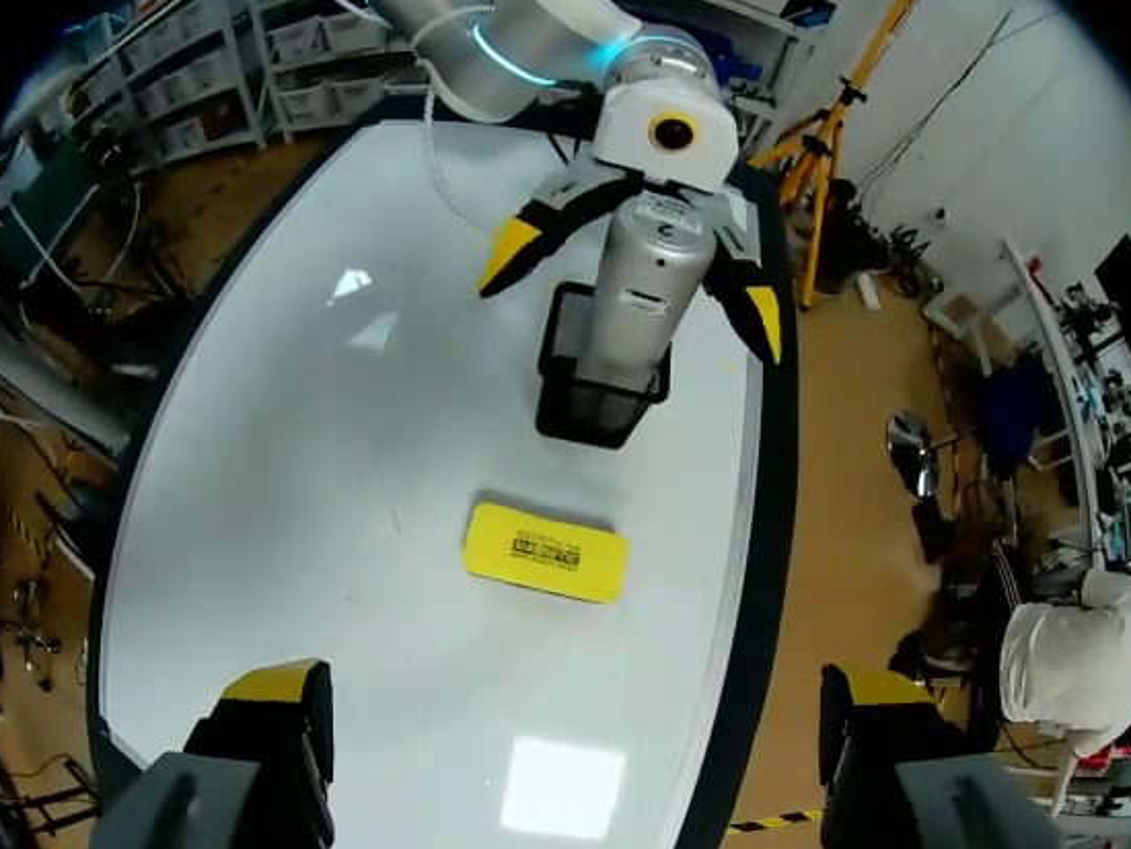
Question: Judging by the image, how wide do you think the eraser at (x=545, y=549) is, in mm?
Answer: 47mm

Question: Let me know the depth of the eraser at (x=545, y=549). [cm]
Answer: 28.7cm

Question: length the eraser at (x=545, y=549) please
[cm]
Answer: 11.1cm

